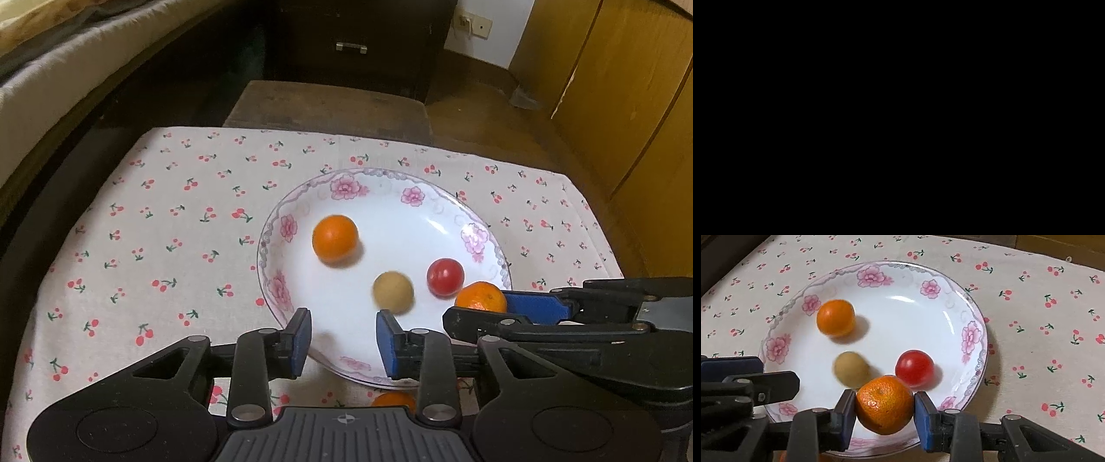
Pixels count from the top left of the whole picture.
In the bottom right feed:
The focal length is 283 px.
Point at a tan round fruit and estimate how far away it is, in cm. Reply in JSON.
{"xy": [851, 369], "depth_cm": 21.2}
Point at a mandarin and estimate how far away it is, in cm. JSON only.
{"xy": [884, 405], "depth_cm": 13.4}
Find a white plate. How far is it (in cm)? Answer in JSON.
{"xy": [907, 270], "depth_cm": 26.3}
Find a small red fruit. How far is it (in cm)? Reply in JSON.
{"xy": [915, 368], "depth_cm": 19.6}
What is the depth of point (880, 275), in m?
0.27
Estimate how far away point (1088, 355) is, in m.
0.20
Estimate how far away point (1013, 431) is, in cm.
7.9
